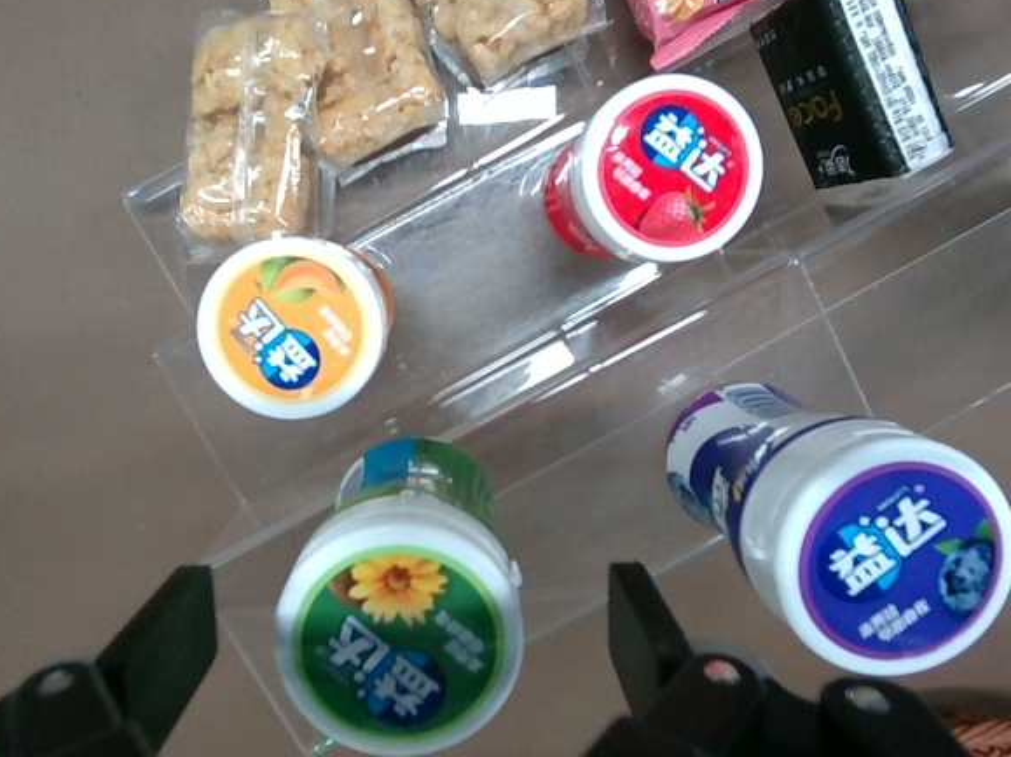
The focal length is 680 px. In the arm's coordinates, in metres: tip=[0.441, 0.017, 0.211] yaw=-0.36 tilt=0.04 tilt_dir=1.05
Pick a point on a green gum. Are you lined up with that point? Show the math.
Green gum: pixel (400, 618)
Spot straight below the gripper: (417, 570)
Error right in the image ≈ -0.002 m
Error up in the image ≈ -0.005 m
Image right, in the arm's axes = (cos(yaw), sin(yaw)) = (cos(-0.36), sin(-0.36)) = (0.936, -0.352)
Image up, in the arm's axes = (-sin(yaw), cos(yaw)) = (0.352, 0.936)
Move = error right · image right + error up · image up = -0.002 · (0.936, -0.352) + (-0.005) · (0.352, 0.936) = (-0.004, -0.004) m
Goal = tip + move = (0.441, 0.017) + (-0.004, -0.004) = (0.437, 0.013) m
Distance to move = √((-0.004)² + (-0.004)²) = 0.006 m
Lined up (within 0.02 m)? 0.006 < 0.02, so yes
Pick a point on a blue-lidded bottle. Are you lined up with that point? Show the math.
Blue-lidded bottle: pixel (863, 522)
Spot straight below the gripper: (417, 570)
Error right in the image ≈ 0.097 m
Error up in the image ≈ 0.013 m
Image right, in the arm's axes = (cos(yaw), sin(yaw)) = (cos(-0.36), sin(-0.36)) = (0.936, -0.352)
Image up, in the arm's axes = (-sin(yaw), cos(yaw)) = (0.352, 0.936)
Move = error right · image right + error up · image up = 0.097 · (0.936, -0.352) + 0.013 · (0.352, 0.936) = (0.095, -0.022) m
Goal = tip + move = (0.441, 0.017) + (0.095, -0.022) = (0.536, -0.005) m
Distance to move = √(0.095² + (-0.022)²) = 0.098 m
Lined up (within 0.02 m)? 0.098 ≥ 0.02, so no
